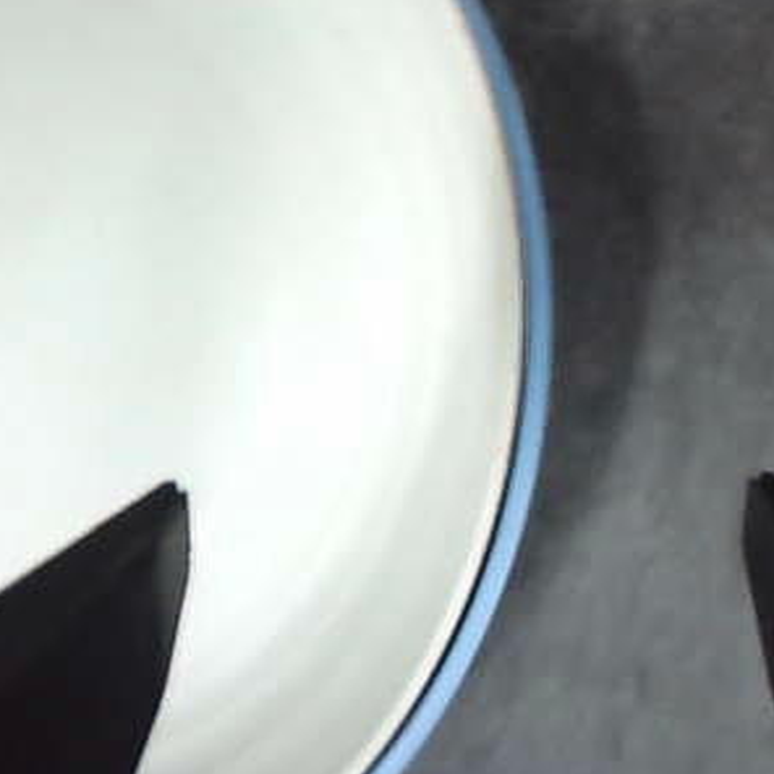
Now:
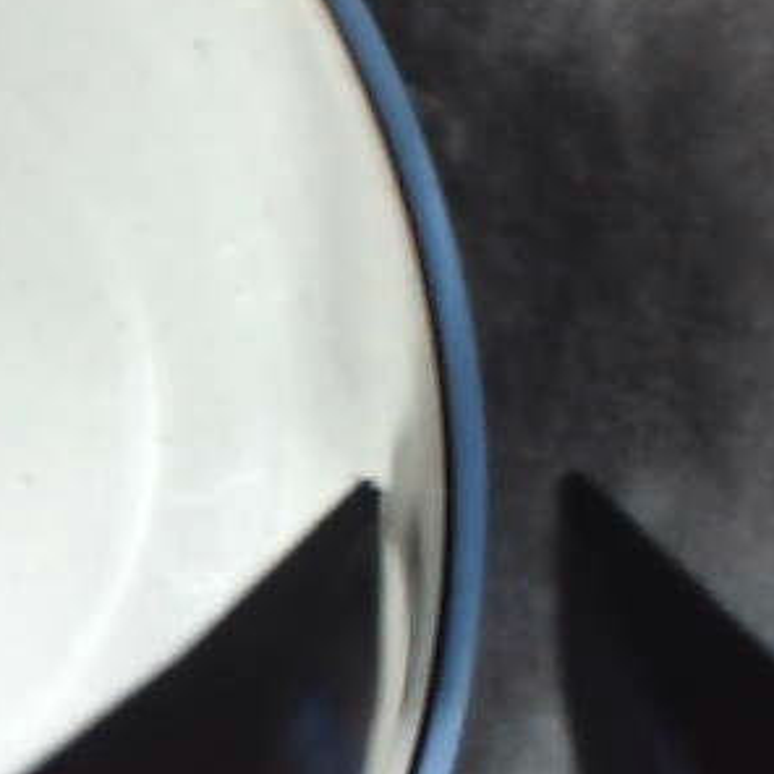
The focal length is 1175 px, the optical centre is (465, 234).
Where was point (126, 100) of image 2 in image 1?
[283, 70]
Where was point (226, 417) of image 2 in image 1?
[349, 300]
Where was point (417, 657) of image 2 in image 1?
[496, 451]
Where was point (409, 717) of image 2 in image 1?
[490, 496]
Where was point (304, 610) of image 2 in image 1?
on the gripper
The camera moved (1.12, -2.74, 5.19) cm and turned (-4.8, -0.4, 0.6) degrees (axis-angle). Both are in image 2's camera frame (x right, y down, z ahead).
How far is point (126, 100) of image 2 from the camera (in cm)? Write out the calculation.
Match in image 1: (283, 70)
Lens distortion: small
With the camera's turn undone = (283, 70) rotated by (4.8, 0.4, -0.6) degrees = (286, -30)
Parallax in x = 286 − 126 = 160 px
Pixels from centre = 286 − 465 = -179 px
Depth = (focal length × move right − pixels from centre × move ahead) ÷ parallax = (1175 × 1.12 − (-179) × 5.19) ÷ 160 = (1316 − (-929.01)) ÷ 160 = 2245.01 ÷ 160 = 14.0 cm
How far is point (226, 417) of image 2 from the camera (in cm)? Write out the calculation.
Match in image 1: (349, 300)
Lens distortion: small
With the camera's turn undone = (349, 300) rotated by (4.8, 0.4, -0.6) degrees = (358, 203)
Parallax in y = 203 − 417 = -214 px
Pixels from centre = 203 − 234 = -31 px
Depth = (focal length × move down − pixels from centre × move ahead) ÷ parallax = (1175 × (-2.74) − (-31) × 5.19) ÷ (-214) = (-3219.5 − (-160.89)) ÷ (-214) = -3058.61 ÷ (-214) = 14.3 cm
